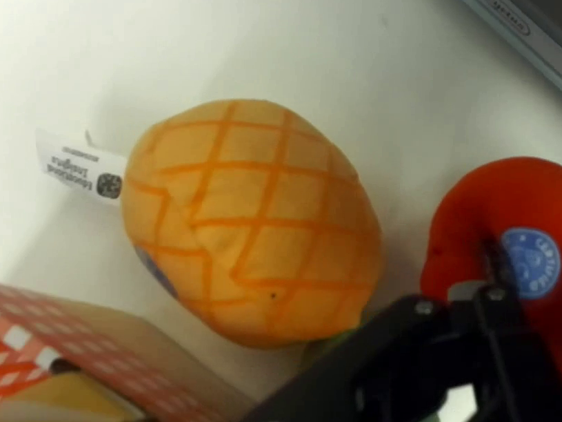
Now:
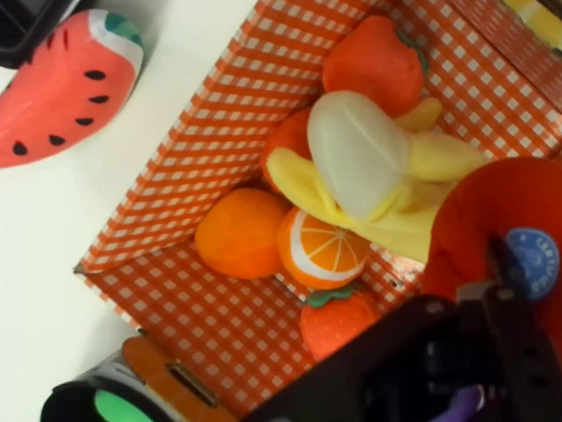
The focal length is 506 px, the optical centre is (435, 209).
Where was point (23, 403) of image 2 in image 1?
out of view
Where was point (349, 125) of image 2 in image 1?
out of view
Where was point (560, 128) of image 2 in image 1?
out of view
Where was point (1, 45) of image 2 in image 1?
out of view
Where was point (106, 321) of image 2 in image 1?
out of view
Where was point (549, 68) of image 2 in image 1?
out of view
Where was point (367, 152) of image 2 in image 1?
out of view
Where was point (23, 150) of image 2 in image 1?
out of view
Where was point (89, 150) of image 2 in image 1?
out of view
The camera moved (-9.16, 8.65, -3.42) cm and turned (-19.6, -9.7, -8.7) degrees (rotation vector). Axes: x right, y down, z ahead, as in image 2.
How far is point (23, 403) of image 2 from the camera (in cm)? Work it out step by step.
Same point in image 1: out of view, so can't triangulate
Depth ≈ 45.4 cm
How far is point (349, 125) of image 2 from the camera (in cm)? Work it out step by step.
Same point in image 1: out of view, so can't triangulate
Depth ≈ 23.9 cm
